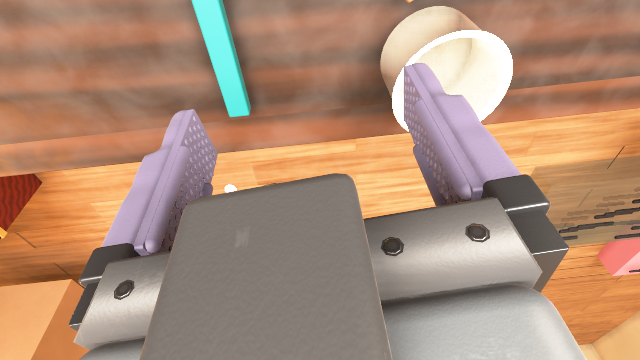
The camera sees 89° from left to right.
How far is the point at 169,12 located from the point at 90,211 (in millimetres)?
1605

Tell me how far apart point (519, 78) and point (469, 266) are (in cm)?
29.0

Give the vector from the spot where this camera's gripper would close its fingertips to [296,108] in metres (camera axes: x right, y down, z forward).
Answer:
(-0.013, -0.033, 0.139)

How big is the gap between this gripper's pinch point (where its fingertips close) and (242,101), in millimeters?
132

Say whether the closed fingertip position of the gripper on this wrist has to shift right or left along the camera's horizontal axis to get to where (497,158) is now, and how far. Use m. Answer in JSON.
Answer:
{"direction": "right", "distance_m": 0.059}

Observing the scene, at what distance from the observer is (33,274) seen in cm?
182.5

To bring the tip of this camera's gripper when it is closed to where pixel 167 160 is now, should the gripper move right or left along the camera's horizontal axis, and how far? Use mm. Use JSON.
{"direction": "left", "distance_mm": 50}

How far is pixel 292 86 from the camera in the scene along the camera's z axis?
0.914ft

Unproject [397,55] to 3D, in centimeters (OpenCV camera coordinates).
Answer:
(5.5, -8.8, 23.0)

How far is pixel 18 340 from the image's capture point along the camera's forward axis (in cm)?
125.4

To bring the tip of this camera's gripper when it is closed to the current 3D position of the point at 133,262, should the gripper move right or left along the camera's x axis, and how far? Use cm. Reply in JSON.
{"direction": "left", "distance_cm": 3.7}

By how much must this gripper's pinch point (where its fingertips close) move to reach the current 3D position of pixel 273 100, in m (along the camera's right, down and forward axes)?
(-0.033, -0.038, 0.132)

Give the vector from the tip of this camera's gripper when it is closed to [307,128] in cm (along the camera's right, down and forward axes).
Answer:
(-0.4, -1.7, 15.5)

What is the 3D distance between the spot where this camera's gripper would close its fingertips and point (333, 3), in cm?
12.6

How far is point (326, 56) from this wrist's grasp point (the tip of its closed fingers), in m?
0.128

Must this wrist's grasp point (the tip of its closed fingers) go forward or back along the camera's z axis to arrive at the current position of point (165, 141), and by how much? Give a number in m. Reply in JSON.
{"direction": "back", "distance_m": 0.022}

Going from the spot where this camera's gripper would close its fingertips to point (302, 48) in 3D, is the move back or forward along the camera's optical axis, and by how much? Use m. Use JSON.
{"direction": "forward", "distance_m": 0.101}

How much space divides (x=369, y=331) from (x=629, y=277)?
3.365 m

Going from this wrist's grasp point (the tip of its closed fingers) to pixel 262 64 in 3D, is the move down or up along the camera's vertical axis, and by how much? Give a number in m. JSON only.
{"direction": "up", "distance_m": 0.062}

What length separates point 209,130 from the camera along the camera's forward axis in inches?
11.96
